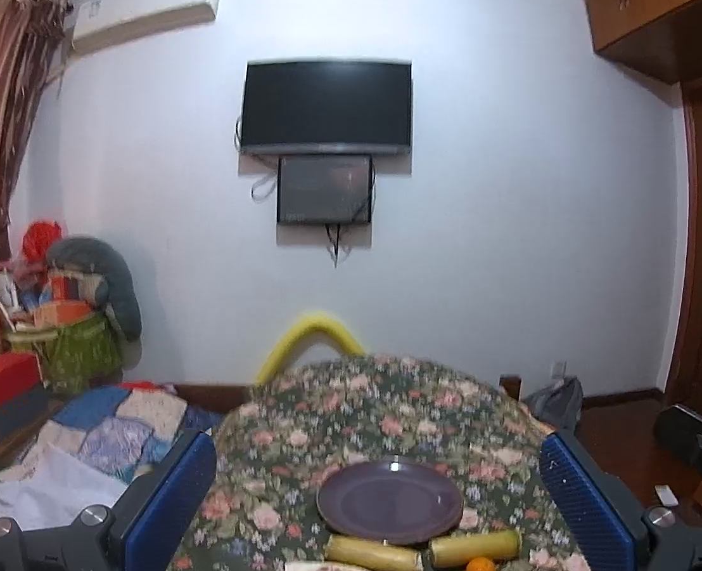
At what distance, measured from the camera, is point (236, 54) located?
1558 mm

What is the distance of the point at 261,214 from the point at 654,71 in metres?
2.364

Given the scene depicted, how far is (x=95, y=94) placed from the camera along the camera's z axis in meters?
1.541

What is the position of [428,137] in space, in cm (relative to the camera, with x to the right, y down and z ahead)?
(33.7, -66.8, 164.6)

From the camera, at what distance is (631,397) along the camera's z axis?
1877 millimetres

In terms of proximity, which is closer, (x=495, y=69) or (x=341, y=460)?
(x=341, y=460)

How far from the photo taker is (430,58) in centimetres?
158.9

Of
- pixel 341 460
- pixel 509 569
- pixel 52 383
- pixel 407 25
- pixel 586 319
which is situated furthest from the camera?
pixel 586 319

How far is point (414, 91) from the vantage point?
63.50 inches

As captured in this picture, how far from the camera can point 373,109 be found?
1.549 m

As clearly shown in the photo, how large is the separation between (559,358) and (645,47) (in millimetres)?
1792

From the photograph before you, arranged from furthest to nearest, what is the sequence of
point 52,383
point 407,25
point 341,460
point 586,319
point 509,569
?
1. point 586,319
2. point 407,25
3. point 52,383
4. point 341,460
5. point 509,569

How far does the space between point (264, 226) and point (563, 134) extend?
1.523m

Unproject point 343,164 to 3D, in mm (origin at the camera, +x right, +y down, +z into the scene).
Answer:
(-35, -504, 1575)

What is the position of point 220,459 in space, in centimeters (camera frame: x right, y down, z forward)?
(-25.0, 31.8, 65.1)

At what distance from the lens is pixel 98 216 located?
5.345 feet

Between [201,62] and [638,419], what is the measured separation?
2.971 meters

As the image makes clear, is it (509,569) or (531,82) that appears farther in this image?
(531,82)

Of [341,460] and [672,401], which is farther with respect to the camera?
[672,401]

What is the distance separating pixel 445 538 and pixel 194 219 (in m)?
1.646

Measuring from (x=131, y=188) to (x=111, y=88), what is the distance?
0.590 meters

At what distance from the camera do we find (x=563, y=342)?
1.813 m

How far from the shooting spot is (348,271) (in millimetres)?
1719
